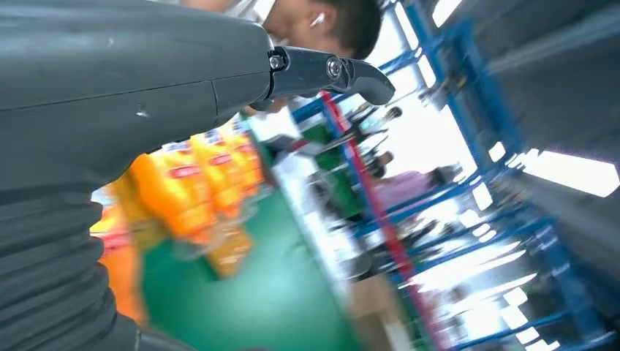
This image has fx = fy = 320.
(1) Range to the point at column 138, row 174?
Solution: It's about 391mm away.
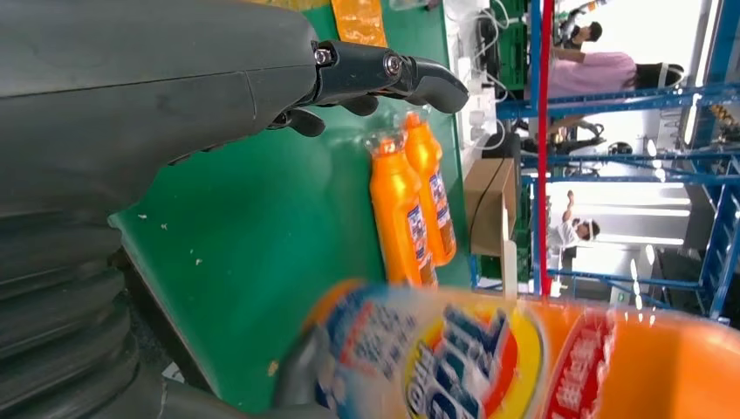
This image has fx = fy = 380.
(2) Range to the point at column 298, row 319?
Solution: It's about 426mm away.
